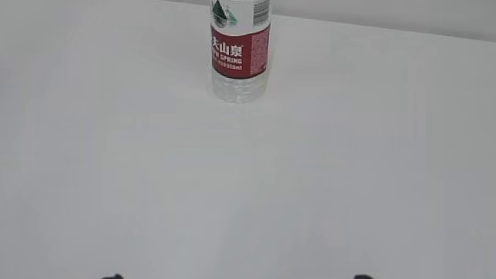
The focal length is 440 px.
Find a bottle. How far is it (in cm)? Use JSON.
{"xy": [239, 19], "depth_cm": 41.9}
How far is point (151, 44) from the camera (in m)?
0.569
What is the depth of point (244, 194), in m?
0.418
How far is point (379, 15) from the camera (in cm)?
62.4
